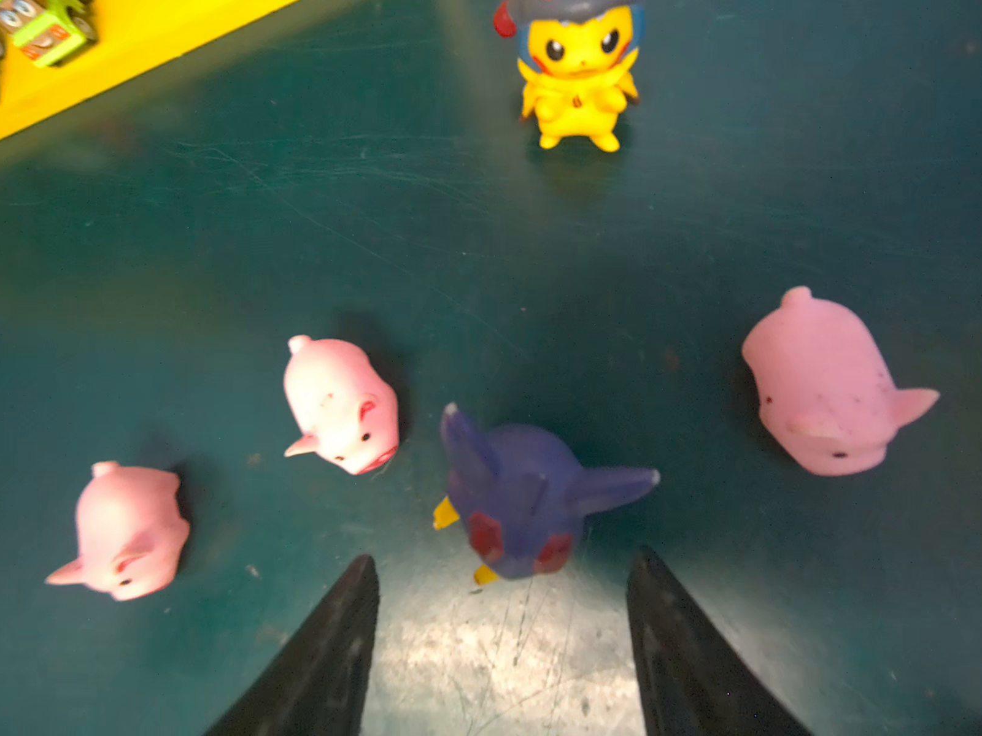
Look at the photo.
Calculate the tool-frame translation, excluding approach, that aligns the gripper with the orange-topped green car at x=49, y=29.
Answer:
21.1 cm left, 12.6 cm up
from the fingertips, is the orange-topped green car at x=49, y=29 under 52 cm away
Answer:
yes
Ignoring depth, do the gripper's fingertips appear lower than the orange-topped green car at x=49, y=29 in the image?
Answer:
yes
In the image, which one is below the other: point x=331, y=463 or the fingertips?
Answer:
the fingertips
